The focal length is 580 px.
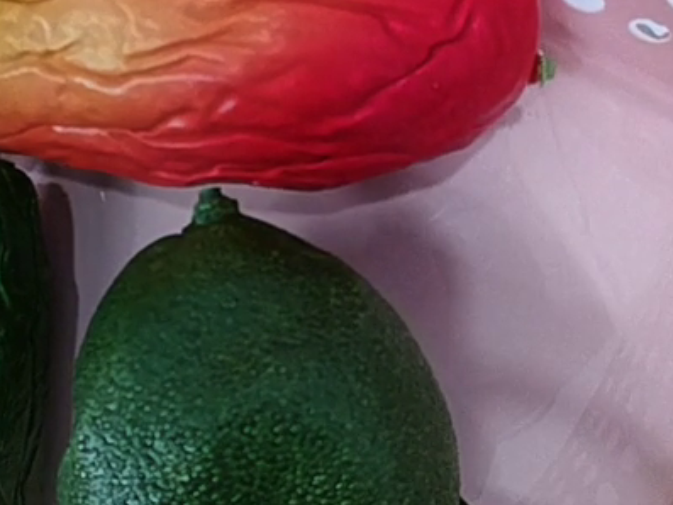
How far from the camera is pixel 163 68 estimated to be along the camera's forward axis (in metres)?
0.072

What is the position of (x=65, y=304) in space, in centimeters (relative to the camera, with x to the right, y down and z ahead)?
(-6.1, 1.2, 12.1)

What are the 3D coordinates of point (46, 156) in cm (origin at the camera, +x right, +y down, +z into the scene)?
(-4.8, -1.6, 8.6)

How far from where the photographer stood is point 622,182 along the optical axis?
0.381ft

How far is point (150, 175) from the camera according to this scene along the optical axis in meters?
0.085

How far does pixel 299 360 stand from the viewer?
0.068 meters

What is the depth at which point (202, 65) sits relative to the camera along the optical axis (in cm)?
7.2

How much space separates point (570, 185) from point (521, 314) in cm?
2.9

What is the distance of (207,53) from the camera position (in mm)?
71

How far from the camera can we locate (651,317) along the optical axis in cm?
11.8

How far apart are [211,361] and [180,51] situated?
1.58 inches

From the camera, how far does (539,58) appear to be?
0.088 m

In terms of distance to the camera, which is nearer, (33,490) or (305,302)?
(305,302)

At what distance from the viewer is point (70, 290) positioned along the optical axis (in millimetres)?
121

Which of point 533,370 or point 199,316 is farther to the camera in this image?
point 533,370

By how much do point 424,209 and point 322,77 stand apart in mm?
51

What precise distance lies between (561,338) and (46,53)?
0.112m

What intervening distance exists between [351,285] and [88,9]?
5.4 centimetres

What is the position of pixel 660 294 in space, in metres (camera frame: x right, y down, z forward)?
(0.074, 0.010, 0.117)

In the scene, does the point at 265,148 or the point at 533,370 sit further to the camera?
the point at 533,370
